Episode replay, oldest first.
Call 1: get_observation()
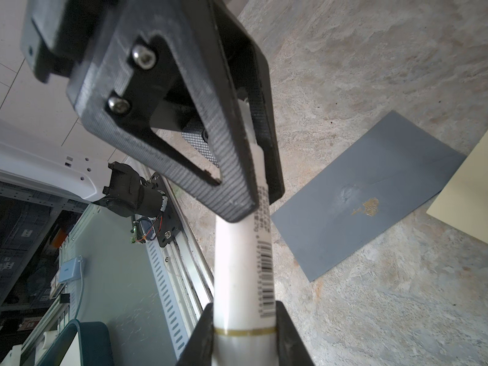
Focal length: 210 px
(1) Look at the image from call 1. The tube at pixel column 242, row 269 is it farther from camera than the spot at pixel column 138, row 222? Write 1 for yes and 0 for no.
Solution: 0
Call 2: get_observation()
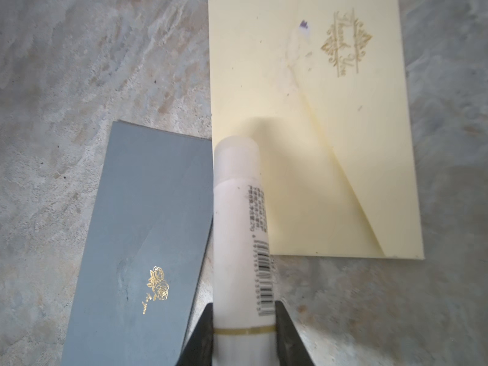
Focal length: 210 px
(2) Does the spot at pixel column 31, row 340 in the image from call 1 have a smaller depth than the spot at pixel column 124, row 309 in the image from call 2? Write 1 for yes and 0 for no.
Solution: 0
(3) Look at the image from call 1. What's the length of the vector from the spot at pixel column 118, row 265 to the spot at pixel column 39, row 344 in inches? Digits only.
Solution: 18.0
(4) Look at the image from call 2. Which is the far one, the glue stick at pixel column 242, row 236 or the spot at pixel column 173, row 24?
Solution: spot at pixel column 173, row 24
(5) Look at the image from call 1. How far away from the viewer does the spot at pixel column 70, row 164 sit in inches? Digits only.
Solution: 12.8
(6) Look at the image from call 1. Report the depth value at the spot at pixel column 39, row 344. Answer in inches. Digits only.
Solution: 24.6
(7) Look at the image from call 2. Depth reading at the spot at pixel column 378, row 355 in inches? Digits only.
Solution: 4.0
